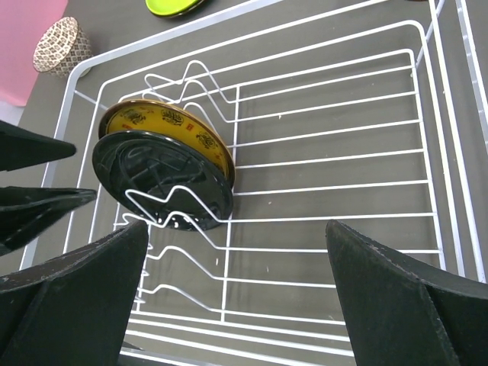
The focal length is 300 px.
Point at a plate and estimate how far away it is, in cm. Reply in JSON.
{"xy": [146, 162], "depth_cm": 28.6}
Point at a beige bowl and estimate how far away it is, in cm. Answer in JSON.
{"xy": [63, 46], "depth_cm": 50.9}
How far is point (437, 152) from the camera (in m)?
0.275
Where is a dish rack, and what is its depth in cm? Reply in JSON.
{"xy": [295, 126], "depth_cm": 34.4}
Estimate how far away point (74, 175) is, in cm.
49.1
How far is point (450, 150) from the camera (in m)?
0.271
